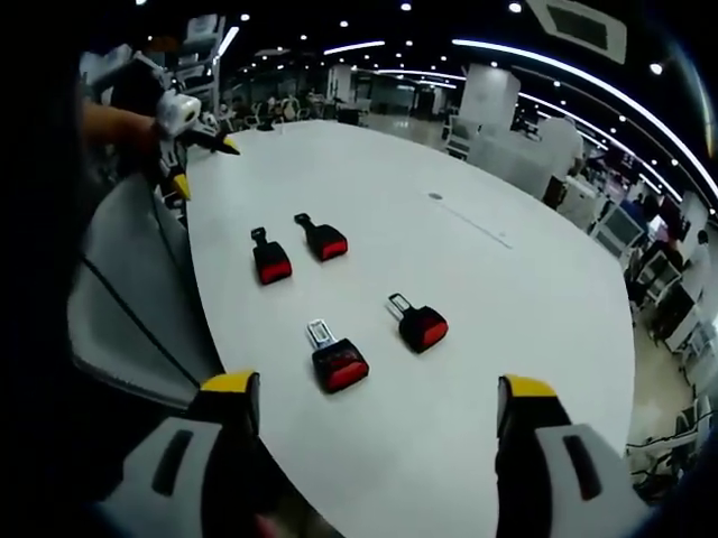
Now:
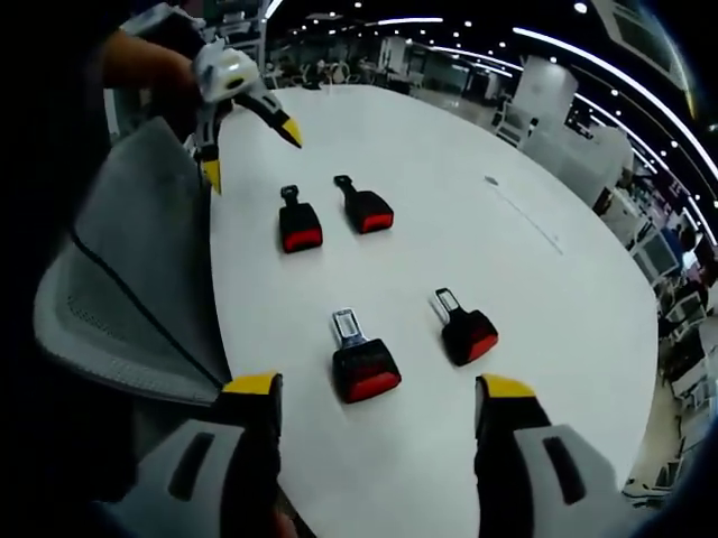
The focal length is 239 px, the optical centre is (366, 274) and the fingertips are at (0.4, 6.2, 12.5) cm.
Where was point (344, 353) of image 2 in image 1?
[320, 353]
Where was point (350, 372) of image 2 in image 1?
[327, 368]
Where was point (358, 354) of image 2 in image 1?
[331, 353]
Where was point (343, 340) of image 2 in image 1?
[318, 344]
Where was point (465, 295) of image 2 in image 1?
[416, 296]
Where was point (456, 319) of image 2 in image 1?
[408, 316]
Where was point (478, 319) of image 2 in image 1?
[428, 314]
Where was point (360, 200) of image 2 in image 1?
[319, 233]
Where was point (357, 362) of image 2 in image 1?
[331, 359]
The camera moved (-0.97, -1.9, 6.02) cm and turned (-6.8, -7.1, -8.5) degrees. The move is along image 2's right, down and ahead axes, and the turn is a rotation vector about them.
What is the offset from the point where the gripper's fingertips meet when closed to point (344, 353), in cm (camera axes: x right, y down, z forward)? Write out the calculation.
Same point in image 1: (320, 353)
Lens distortion: small
Corrected for the turn = (320, 353) rotated by (6.8, 7.1, 8.5) degrees = (342, 316)
Shift in y = 316 - 353 = -37 px
Pixels from centre = 316 - 274 = 42 px
Depth = (focal length · move down - pixels from centre · move ahead) / shift = (239 · (-1.9) - 42 · 6.02) / (-37) = (-454.1 - 252.84) / (-37) = -706.94 / (-37) = 19.1 cm
Right of the camera ≈ -1.8 cm
Down from the camera ≈ 6.6 cm
From the fingertips = (right, down, depth) - fingertips = (-1.8, 6.6, 19.1) - (0.4, 6.2, 12.5) = (-2.2, 0.4, 6.6) cm
If I closed now, would that point be between the fingertips? no
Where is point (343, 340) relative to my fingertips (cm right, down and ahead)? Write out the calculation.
Same point in image 1: (318, 344)
Lens distortion: small
Corrected for the turn = (318, 344) rotated by (6.8, 7.1, 8.5) degrees = (342, 308)
Shift in y = 308 - 340 = -32 px
Pixels from centre = 308 - 274 = 34 px
Depth = (focal length · move down - pixels from centre · move ahead) / shift = (239 · (-1.9) - 34 · 6.02) / (-32) = (-454.1 - 204.68) / (-32) = -658.78 / (-32) = 20.6 cm
Right of the camera = (x - centre x) · depth / focal length = (343 - 366) · 20.6 / 239 = -2.0 cm
Down from the camera = (y - centre y) · depth / focal length = (340 - 274) · 20.6 / 239 = 5.7 cm
From the fingertips = (right, down, depth) - fingertips = (-2.0, 5.7, 20.6) - (0.4, 6.2, 12.5) = (-2.4, -0.5, 8.1) cm
If I closed now, would that point be between the fingertips? no
